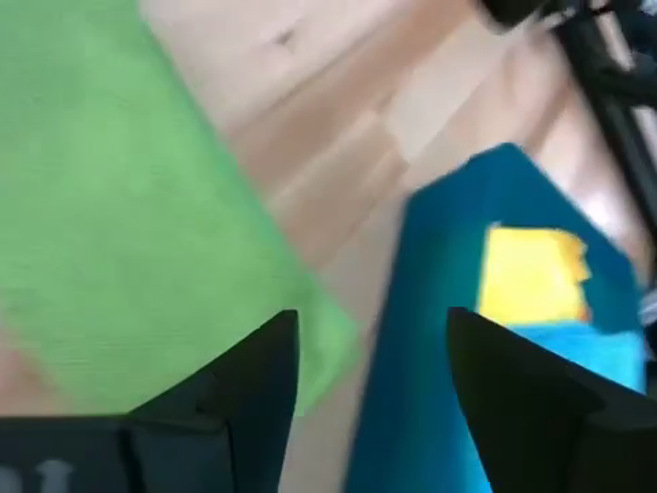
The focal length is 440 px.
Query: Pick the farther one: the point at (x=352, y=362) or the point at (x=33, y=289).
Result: the point at (x=352, y=362)
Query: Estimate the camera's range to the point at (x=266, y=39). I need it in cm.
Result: 22.8 cm
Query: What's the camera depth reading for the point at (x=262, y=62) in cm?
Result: 22.5 cm
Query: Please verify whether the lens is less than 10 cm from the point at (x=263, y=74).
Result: no
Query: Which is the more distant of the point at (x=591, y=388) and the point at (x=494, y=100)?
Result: the point at (x=494, y=100)
